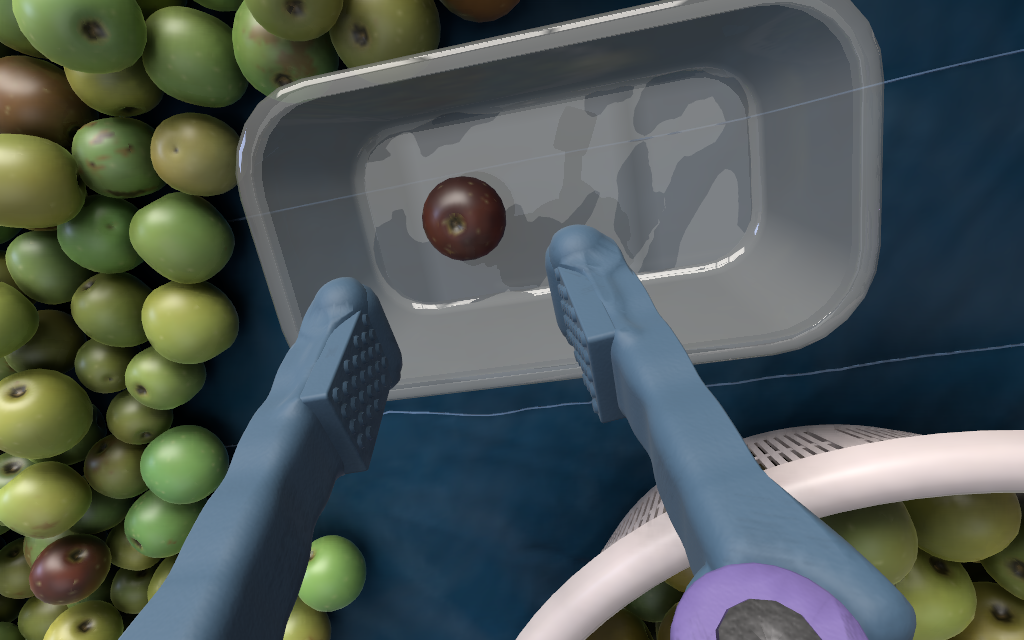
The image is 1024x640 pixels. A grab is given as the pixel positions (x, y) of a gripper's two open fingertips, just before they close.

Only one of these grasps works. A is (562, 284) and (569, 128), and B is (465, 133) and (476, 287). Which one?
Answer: B

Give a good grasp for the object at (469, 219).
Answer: [[427, 153], [512, 269]]

